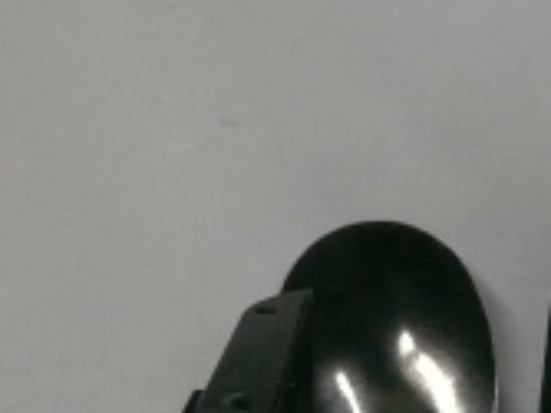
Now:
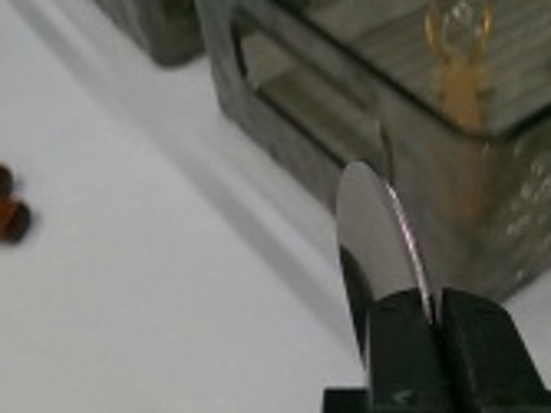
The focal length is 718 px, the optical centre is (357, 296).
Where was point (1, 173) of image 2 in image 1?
out of view
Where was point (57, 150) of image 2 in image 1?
out of view
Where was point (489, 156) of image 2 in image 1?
out of view
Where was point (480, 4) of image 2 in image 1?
out of view
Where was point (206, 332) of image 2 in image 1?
out of view
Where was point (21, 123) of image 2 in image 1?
out of view
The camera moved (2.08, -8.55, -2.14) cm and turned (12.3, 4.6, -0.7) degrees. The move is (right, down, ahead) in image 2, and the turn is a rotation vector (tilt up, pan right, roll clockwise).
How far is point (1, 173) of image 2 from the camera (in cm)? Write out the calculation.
Match in image 1: out of view, so can't triangulate
Estimated depth: about 26.4 cm
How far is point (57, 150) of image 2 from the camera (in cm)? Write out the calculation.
Match in image 1: out of view, so can't triangulate
Estimated depth: about 28.6 cm
